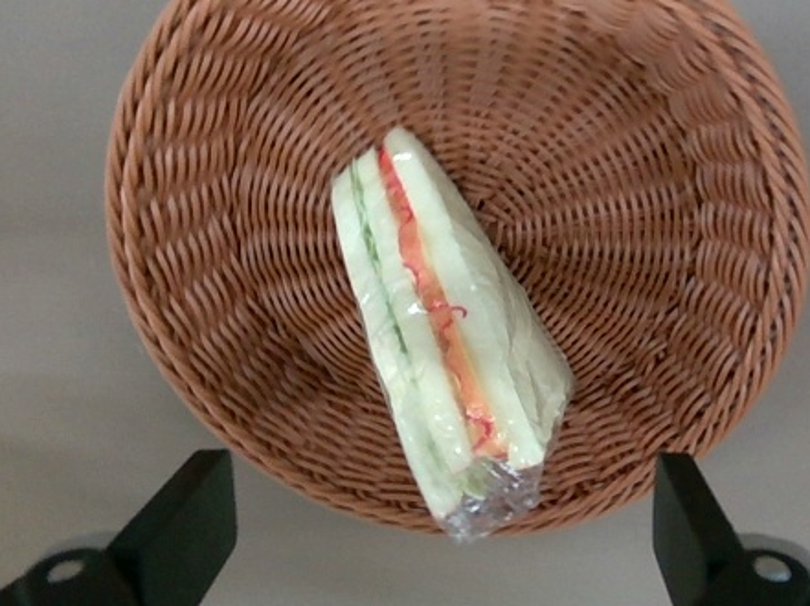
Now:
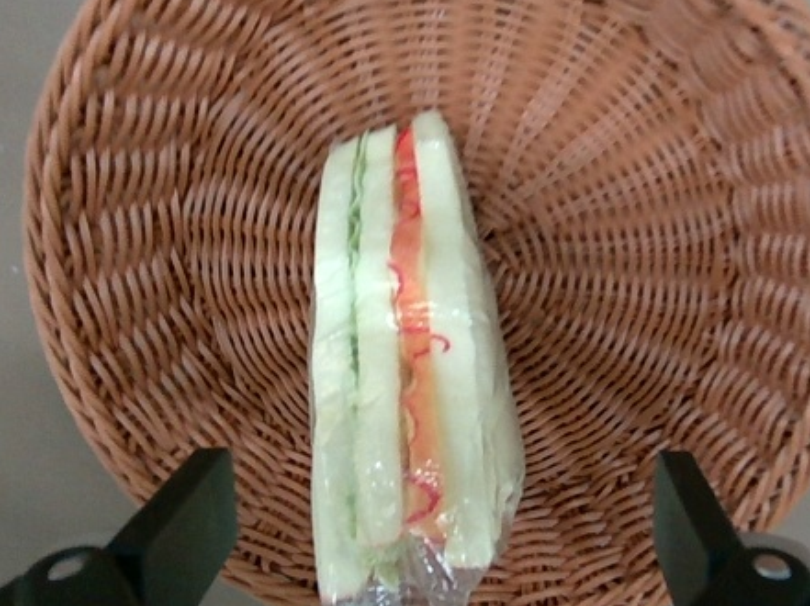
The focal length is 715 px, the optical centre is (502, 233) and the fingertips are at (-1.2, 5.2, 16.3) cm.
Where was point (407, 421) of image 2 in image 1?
[453, 378]
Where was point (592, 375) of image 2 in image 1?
[604, 284]
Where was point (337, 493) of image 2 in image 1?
[419, 444]
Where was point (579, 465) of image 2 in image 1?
[622, 355]
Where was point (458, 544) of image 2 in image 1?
[515, 453]
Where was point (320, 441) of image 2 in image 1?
[396, 411]
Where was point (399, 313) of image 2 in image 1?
[422, 298]
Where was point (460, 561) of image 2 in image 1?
[521, 464]
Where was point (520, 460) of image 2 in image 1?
[563, 369]
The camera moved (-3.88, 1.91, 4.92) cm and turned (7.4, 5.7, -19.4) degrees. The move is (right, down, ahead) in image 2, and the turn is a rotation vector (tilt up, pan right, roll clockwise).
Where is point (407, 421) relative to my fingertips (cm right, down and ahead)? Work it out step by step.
In image 1: (453, 378)
Lens distortion: small
Corrected for the turn = (453, 378) rotated by (-7.4, -5.7, 19.4) degrees = (315, 440)
Parallax in x = 315 - 407 = -92 px
Pixels from centre = 315 - 502 = -187 px
Depth = (focal length * move right - pixels from centre * move ahead) / parallax = (715 * (-3.88) - (-187) * 4.92) / (-92) = (-2774.2 - (-920.04)) / (-92) = -1854.16 / (-92) = 20.2 cm
Right of the camera = (x - centre x) * depth / focal length = (407 - 502) * 20.2 / 715 = -2.7 cm
Down from the camera = (y - centre y) * depth / focal length = (421 - 233) * 20.2 / 715 = 5.3 cm
From the fingertips = (right, down, depth) - fingertips = (-2.7, 5.3, 20.2) - (-1.2, 5.2, 16.3) = (-1.5, 0.1, 3.9) cm
Would the fingertips close on that exact spot? no
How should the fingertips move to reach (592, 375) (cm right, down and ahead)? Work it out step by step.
In image 1: (604, 284)
Lens distortion: small
Corrected for the turn = (604, 284) rotated by (-7.4, -5.7, 19.4) degrees = (496, 395)
Parallax in x = 496 - 592 = -96 px
Pixels from centre = 496 - 502 = -6 px
Depth = (focal length * move right - pixels from centre * move ahead) / parallax = (715 * (-3.88) - (-6) * 4.92) / (-96) = (-2774.2 - (-29.52)) / (-96) = -2744.68 / (-96) = 28.6 cm
Right of the camera = (x - centre x) * depth / focal length = (592 - 502) * 28.6 / 715 = 3.6 cm
Down from the camera = (y - centre y) * depth / focal length = (375 - 233) * 28.6 / 715 = 5.7 cm
From the fingertips = (right, down, depth) - fingertips = (3.6, 5.7, 28.6) - (-1.2, 5.2, 16.3) = (4.8, 0.5, 12.3) cm
Would the fingertips close on that exact spot? no
